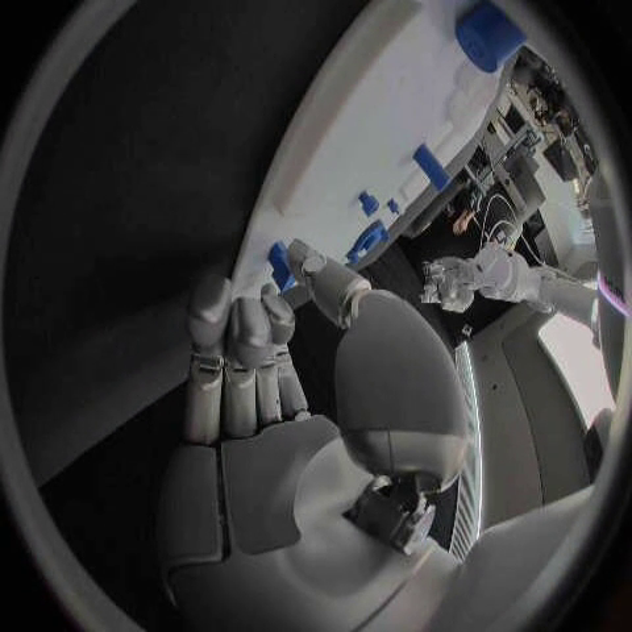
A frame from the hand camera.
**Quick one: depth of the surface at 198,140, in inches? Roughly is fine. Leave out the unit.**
2

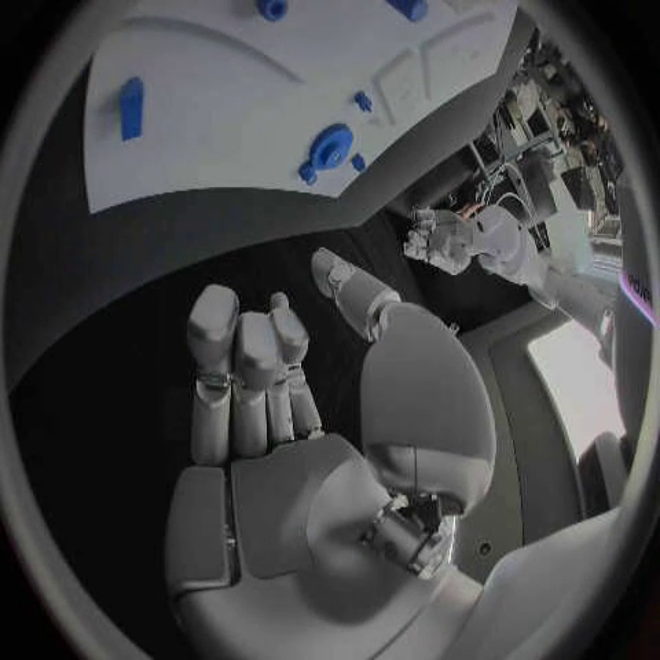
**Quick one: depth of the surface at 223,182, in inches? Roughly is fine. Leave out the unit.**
6

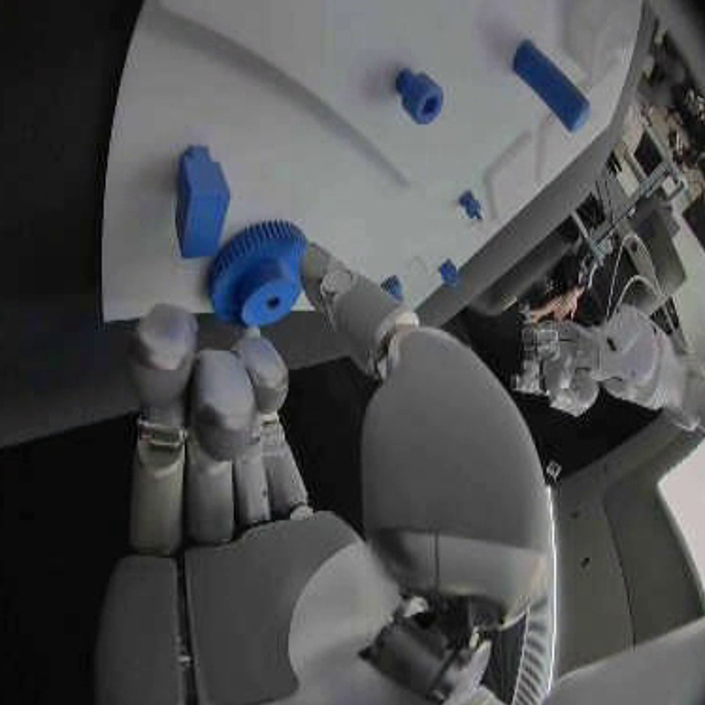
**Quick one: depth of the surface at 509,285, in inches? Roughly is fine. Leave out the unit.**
54

